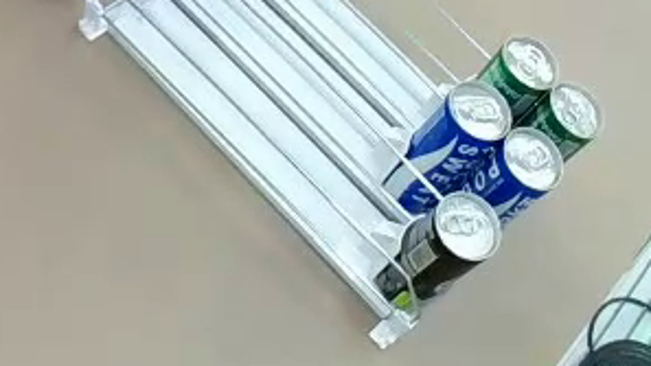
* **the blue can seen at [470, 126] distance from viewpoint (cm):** 55.1
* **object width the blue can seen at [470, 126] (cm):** 4.8
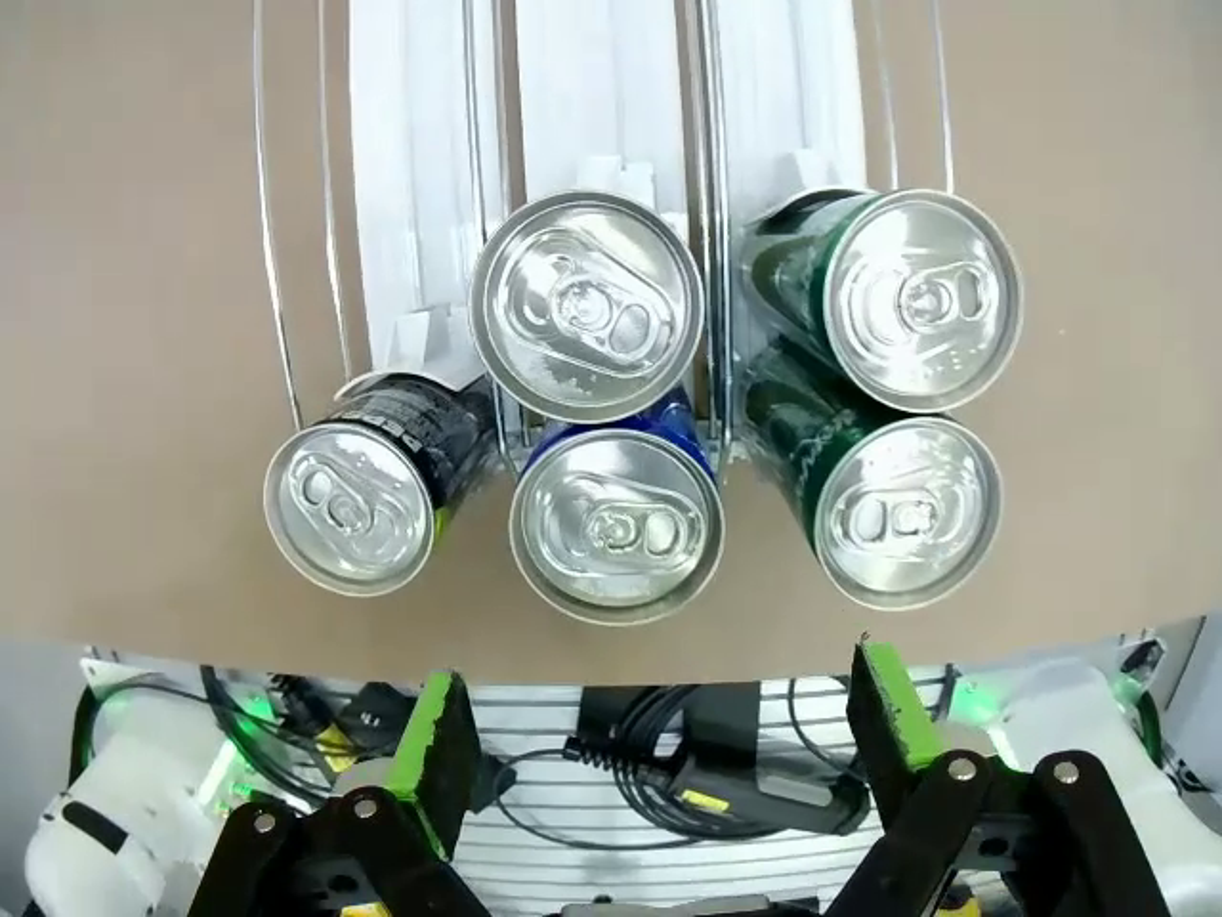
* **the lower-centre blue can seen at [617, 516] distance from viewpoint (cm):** 16.2
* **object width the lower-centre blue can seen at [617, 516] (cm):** 5.0
